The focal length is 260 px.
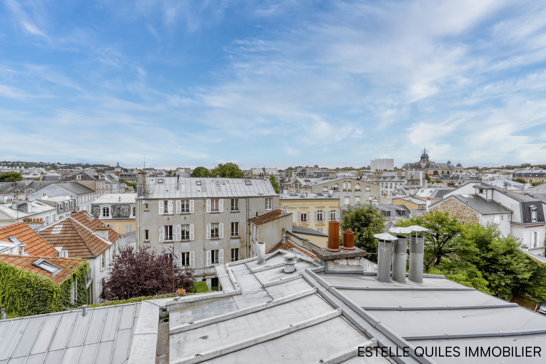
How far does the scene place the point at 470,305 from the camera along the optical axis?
17.1 feet

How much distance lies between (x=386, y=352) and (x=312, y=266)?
4.19 meters

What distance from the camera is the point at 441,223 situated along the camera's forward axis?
2145 centimetres

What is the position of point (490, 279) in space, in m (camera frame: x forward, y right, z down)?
(19.31, 16.33, 7.27)

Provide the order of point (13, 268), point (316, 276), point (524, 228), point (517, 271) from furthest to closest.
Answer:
point (524, 228) > point (517, 271) > point (13, 268) > point (316, 276)

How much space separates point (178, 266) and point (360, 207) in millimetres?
17475

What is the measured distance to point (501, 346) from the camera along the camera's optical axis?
387 cm

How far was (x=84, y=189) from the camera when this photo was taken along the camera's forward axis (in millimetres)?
67500

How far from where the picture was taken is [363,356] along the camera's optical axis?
3.58 meters

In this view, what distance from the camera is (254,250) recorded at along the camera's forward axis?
19.5 metres

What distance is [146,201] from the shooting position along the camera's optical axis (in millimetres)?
22484

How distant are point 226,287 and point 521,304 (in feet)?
84.8

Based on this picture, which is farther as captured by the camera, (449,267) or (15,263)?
(449,267)

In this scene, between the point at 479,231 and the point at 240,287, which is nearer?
the point at 240,287

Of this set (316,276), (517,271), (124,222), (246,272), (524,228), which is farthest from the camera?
(124,222)

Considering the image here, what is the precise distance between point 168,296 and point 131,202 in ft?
89.9

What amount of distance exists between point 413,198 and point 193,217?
43.4m

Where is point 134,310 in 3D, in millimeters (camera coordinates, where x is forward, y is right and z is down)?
(6820, -3665, 3386)

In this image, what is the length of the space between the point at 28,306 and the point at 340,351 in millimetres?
12427

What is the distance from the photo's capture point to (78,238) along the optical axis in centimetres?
1592

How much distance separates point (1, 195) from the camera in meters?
53.4

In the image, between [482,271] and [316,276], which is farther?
[482,271]

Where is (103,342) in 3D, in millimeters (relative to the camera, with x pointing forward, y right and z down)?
(5691, -3747, 3532)
